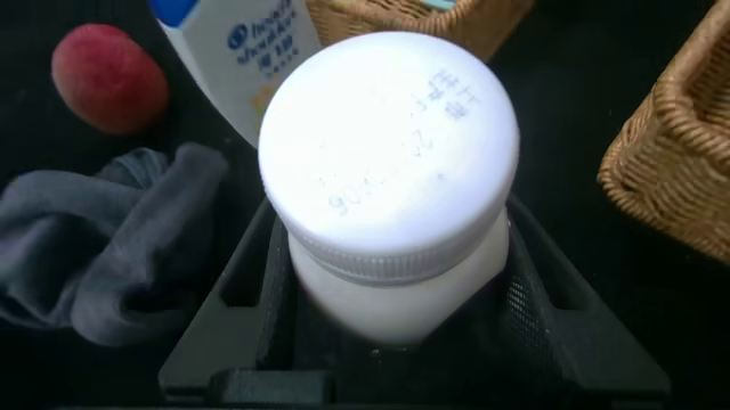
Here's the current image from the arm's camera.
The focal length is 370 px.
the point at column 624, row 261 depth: 0.188 metres
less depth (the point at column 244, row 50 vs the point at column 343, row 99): The point at column 343, row 99
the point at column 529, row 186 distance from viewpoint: 0.213 metres
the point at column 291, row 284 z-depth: 0.100 metres
